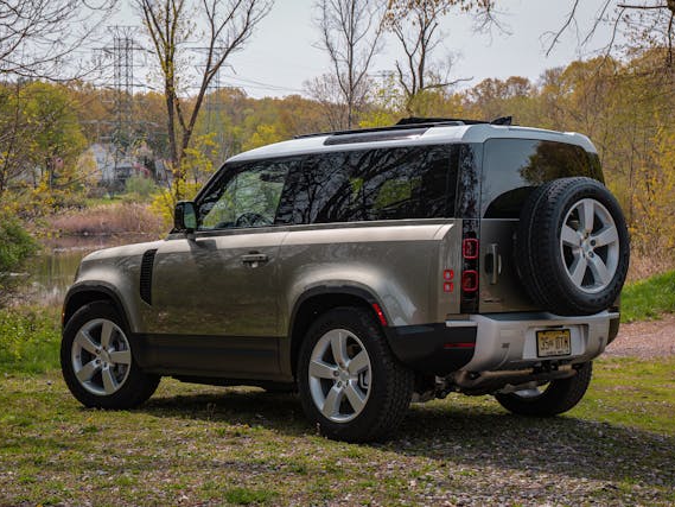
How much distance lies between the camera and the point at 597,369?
473 inches

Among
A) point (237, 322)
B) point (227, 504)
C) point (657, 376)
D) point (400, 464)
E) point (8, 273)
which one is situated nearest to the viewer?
point (227, 504)

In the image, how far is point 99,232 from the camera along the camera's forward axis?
4794 cm

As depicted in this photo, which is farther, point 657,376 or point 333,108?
point 333,108

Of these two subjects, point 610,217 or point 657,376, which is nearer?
point 610,217

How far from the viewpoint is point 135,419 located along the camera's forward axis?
7297mm

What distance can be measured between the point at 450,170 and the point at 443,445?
1.75 meters

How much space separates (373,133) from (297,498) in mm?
2788

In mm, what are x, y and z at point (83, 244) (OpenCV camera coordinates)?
(-11685, -437, 44753)

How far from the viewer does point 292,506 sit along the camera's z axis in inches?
184

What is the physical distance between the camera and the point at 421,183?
20.3 feet

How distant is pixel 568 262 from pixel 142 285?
11.2 ft

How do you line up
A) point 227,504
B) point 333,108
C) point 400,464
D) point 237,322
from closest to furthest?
point 227,504, point 400,464, point 237,322, point 333,108

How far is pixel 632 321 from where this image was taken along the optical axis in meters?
17.6

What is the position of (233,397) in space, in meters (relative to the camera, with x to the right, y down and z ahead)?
(-0.95, 1.31, 8.86)

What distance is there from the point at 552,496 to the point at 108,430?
10.6 feet

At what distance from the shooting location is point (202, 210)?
7625 mm

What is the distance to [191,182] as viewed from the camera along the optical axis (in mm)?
27297

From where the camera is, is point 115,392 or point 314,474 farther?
point 115,392

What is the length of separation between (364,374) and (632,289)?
14.1 m

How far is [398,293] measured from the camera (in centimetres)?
603

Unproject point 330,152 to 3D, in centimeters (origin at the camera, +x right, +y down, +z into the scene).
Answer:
(-5, -71, 682)

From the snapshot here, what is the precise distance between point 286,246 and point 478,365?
5.41 feet
